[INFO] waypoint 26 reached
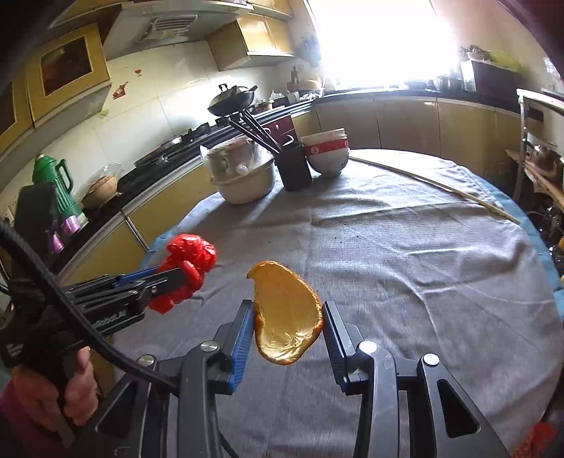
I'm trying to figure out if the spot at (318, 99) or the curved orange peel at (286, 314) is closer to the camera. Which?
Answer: the curved orange peel at (286, 314)
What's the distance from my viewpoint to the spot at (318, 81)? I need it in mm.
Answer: about 1461 millimetres
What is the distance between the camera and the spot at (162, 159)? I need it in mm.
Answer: about 671 millimetres
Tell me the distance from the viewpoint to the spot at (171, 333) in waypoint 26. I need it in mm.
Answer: about 278 millimetres
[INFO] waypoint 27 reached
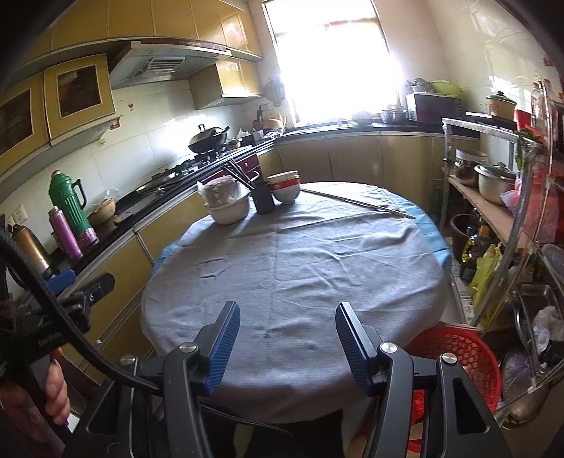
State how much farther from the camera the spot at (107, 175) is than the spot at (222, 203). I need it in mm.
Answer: about 202 millimetres
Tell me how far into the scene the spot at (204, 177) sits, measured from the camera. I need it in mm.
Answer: about 1006 millimetres
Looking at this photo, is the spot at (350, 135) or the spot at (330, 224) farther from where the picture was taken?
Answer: the spot at (350, 135)
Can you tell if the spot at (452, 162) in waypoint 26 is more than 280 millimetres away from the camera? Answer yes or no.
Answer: yes
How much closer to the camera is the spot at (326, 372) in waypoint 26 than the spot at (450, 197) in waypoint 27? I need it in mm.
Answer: 773 millimetres
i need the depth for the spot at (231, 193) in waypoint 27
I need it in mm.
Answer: about 723 millimetres
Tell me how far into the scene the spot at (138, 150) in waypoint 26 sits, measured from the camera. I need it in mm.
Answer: about 922 millimetres
